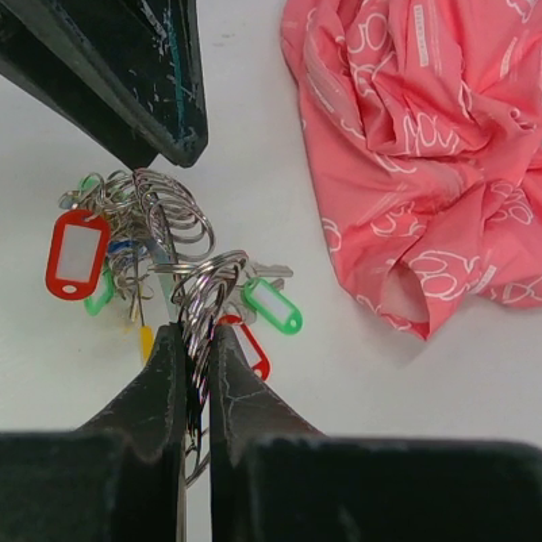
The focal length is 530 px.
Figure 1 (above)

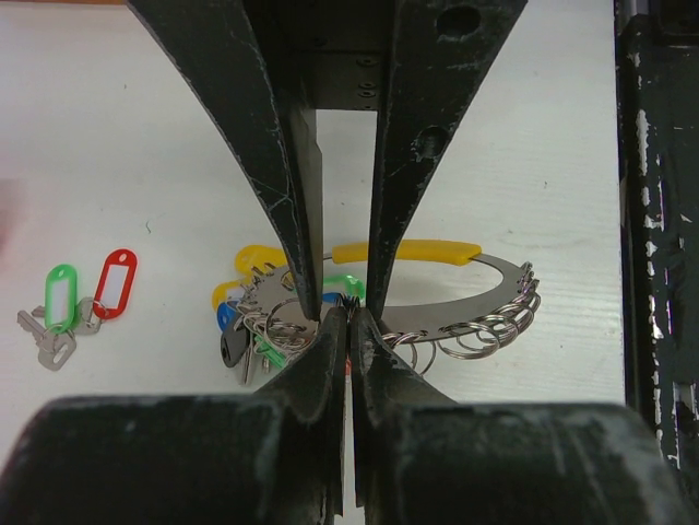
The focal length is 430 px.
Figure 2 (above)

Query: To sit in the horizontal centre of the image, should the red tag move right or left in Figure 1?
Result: right
